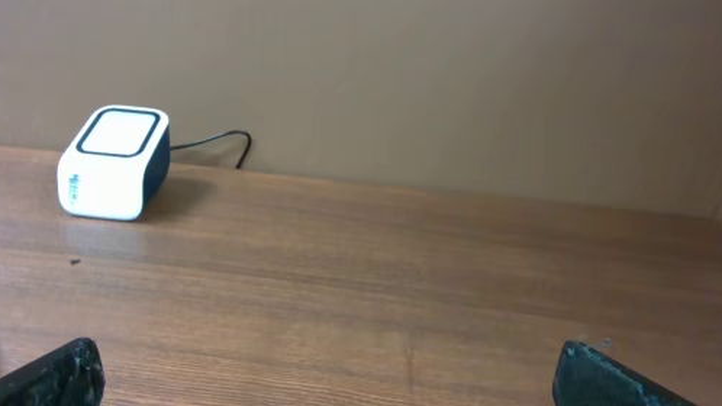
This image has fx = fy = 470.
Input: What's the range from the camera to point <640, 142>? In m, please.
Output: About 0.626 m.
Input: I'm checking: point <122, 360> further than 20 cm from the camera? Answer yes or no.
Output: yes
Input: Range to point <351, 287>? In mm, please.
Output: Maybe 425 mm.
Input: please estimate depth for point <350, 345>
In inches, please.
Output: The depth is 14.2 in.
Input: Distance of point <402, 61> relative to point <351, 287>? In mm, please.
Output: Looks like 296 mm.
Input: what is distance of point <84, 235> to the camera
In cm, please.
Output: Roughly 44.2 cm.
